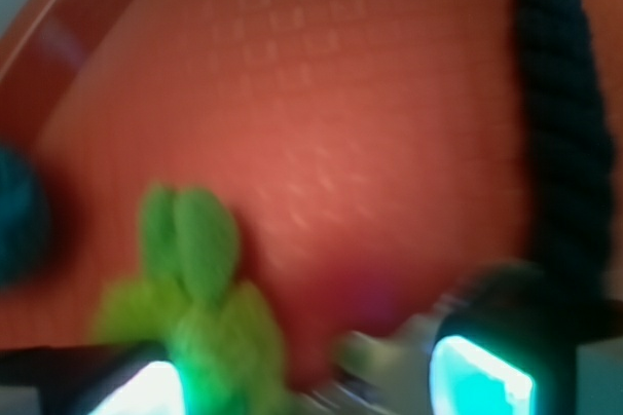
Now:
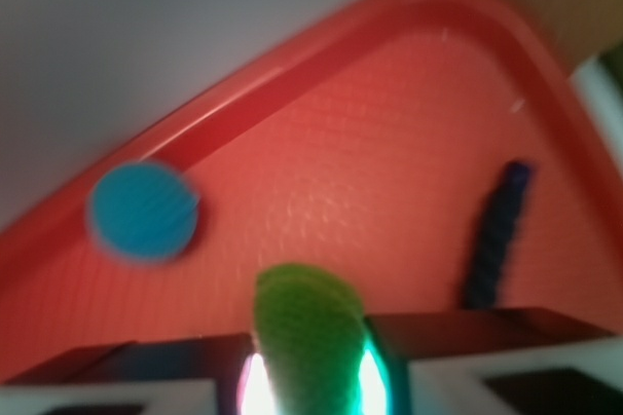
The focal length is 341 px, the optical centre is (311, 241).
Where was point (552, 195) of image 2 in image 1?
[621, 22]
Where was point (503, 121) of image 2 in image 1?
out of view
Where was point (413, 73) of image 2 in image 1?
out of view
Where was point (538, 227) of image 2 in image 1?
[621, 71]
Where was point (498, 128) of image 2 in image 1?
out of view
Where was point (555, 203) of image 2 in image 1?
out of view
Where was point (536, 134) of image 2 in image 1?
out of view
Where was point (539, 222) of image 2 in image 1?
[619, 64]
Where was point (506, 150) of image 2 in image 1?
out of view
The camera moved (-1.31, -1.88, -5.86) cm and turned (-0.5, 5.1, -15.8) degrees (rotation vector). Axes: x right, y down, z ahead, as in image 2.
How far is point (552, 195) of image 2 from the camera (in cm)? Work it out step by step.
In image 1: (621, 22)
Lens distortion: too large to triangulate
Estimated depth ≈ 15.5 cm
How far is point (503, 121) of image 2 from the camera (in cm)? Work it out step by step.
In image 1: out of view, so can't triangulate
Estimated depth ≈ 15.4 cm
